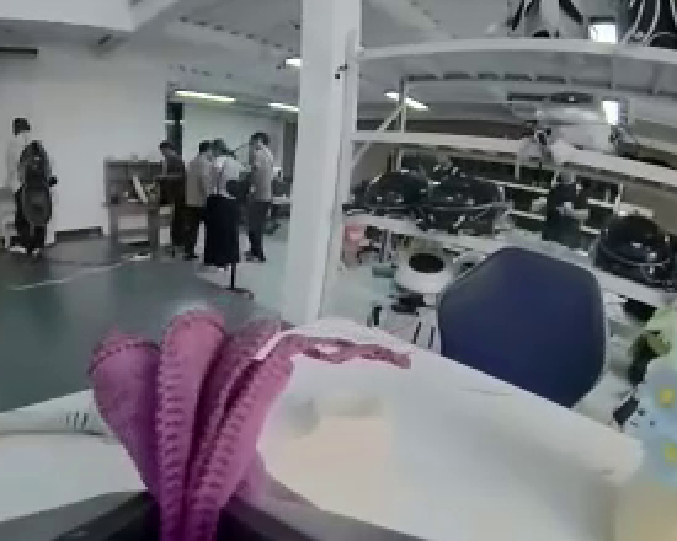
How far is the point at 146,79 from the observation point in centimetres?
434.5

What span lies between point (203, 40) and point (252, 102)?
1.77m

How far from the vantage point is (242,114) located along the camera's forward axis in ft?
18.16

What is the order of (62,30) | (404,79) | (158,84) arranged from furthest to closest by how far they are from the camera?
(158,84) > (62,30) > (404,79)

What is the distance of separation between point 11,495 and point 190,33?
4.70 m

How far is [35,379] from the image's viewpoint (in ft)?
4.21

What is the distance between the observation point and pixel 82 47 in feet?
11.59

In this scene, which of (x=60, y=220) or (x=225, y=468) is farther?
(x=60, y=220)

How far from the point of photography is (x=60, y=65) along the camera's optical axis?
11.061 ft

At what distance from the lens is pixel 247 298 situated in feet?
9.91

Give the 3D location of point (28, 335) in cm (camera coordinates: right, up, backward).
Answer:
(-175.8, -36.0, -161.5)

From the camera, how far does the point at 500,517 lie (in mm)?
240

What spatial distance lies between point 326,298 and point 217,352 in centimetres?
221.1

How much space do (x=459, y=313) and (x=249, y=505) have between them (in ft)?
3.28

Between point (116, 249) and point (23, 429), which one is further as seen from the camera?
point (116, 249)

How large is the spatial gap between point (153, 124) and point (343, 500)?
5497 mm

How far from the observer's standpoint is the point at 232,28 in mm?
3913

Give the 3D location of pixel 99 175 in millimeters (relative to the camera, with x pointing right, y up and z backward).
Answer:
(-2988, 1340, -4110)

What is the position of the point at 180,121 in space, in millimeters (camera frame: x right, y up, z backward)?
(-2075, 2173, -4789)

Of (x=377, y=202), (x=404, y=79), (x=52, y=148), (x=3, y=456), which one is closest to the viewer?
(x=3, y=456)

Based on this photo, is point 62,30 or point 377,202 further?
point 62,30

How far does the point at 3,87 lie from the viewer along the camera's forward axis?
2869mm

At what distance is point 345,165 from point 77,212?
379.9 cm
